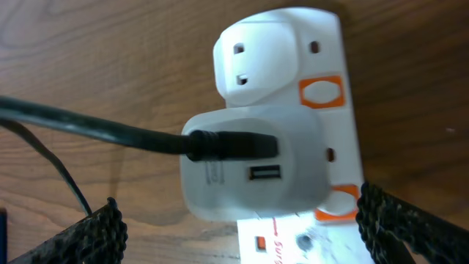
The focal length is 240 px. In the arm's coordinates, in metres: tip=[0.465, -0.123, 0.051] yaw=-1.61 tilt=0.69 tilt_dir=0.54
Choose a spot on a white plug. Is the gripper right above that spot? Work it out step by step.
White plug: at (277, 186)
Spot straight below the gripper: (233, 217)
Error right in the image ≈ 0.019 m
Error up in the image ≈ 0.013 m
Image right, in the arm's axes = (cos(yaw), sin(yaw)) = (cos(-1.61), sin(-1.61)) = (-0.039, -0.999)
Image up, in the arm's axes = (-sin(yaw), cos(yaw)) = (0.999, -0.039)
Move = error right · image right + error up · image up = 0.019 · (-0.039, -0.999) + 0.013 · (0.999, -0.039) = (0.012, -0.019) m
Target = tip + move = (0.465, -0.123) + (0.012, -0.019) = (0.477, -0.142) m
Length of the move = √(0.012² + (-0.019)²) = 0.022 m
Lined up (within 0.02 m)? 0.022 ≥ 0.02, so no
